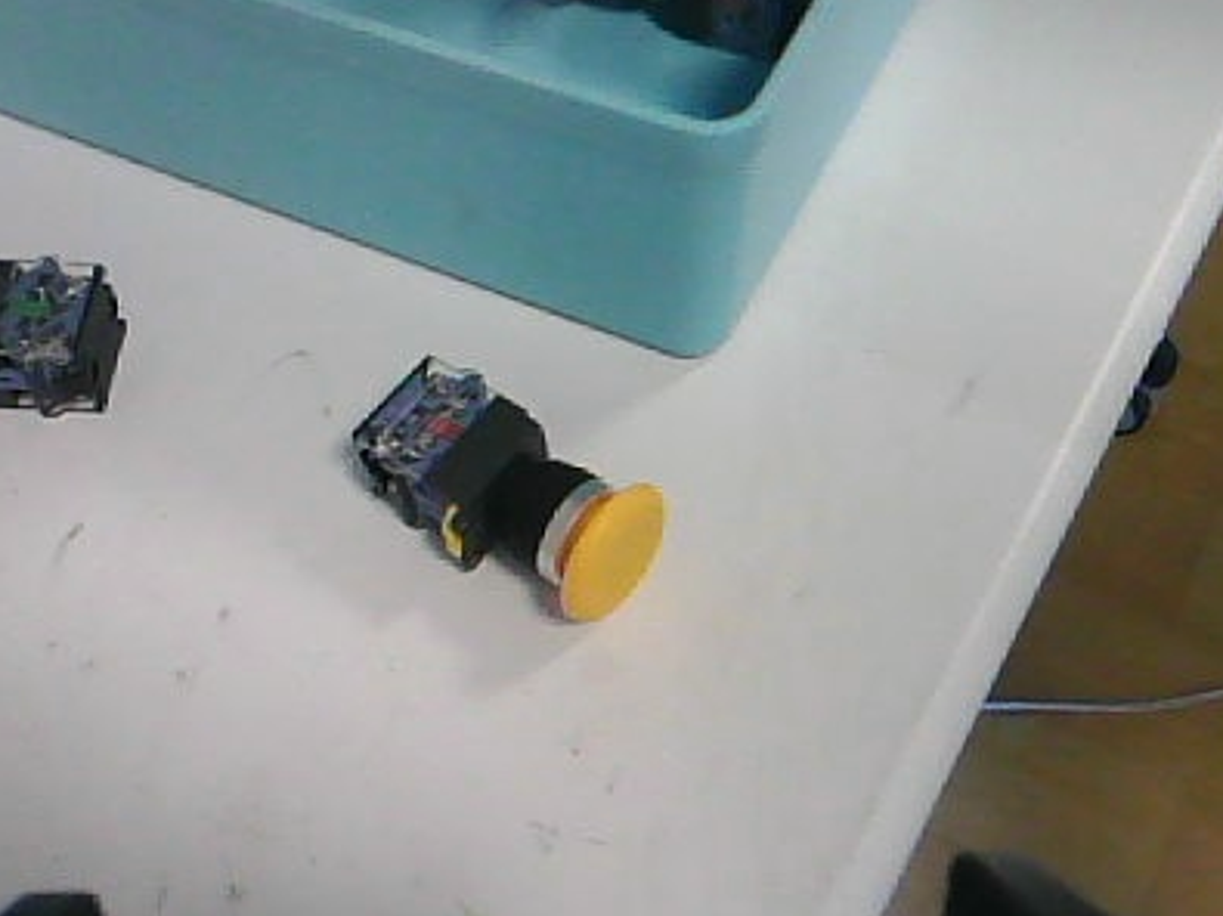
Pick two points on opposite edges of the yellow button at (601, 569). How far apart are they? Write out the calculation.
Physical size ~ 3.7 cm
Endpoints: (576, 620), (644, 484)
Size in pixels = sqrt((644 - 576)**2 + (620 - 484)**2) = 152 px
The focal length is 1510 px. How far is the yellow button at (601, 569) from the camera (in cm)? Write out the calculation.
Depth = focal length * physical size / size in pixels = 1510 * 3.7 / 152 = 36.8 cm
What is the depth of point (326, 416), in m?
0.42
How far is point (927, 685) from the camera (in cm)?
36.8
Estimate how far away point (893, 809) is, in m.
0.35
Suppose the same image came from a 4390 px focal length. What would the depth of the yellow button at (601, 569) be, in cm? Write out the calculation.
Depth = focal length * physical size / size in pixels = 4390 * 3.7 / 152 = 106.9 cm
